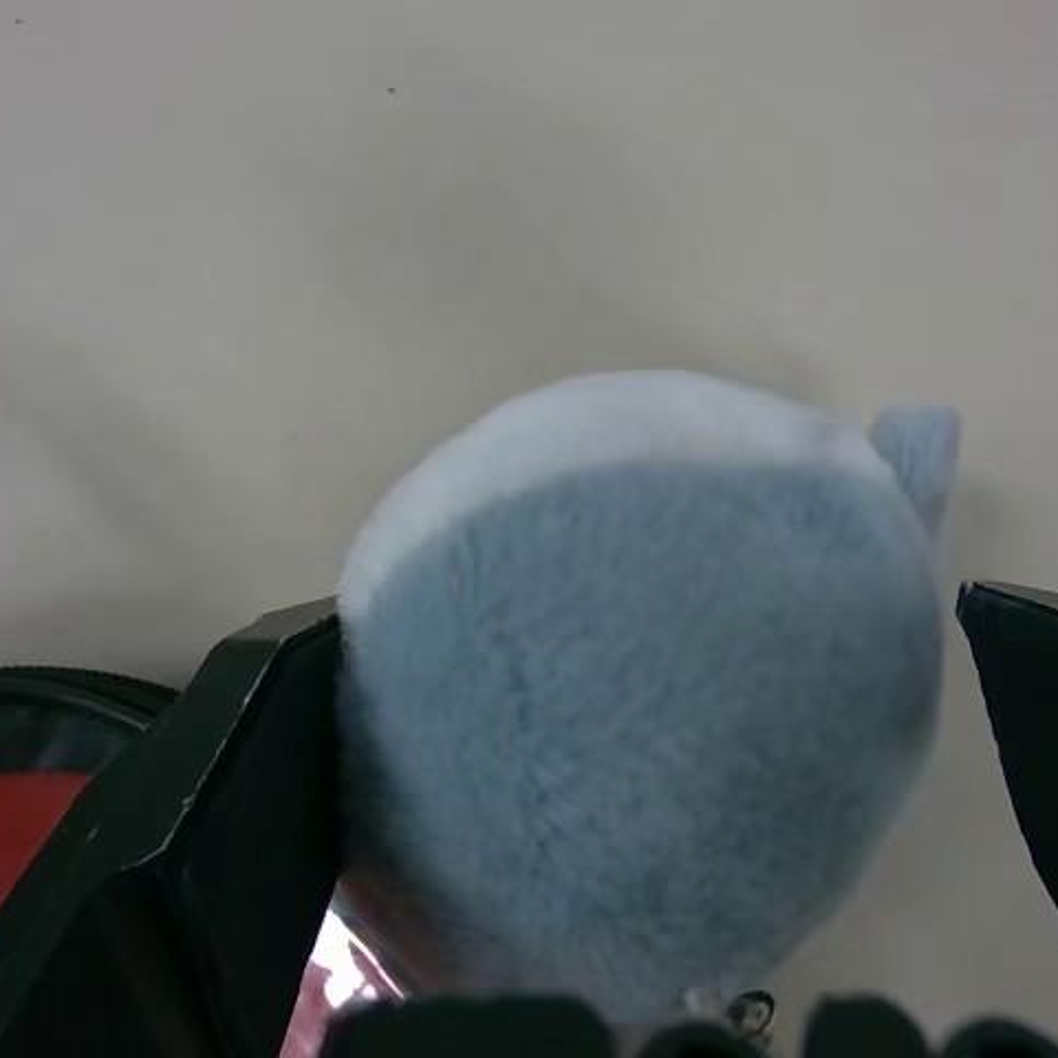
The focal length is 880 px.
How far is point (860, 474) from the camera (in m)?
0.090
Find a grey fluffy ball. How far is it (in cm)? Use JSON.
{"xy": [635, 682], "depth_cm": 7.7}
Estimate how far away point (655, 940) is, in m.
0.076
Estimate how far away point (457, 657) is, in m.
0.079
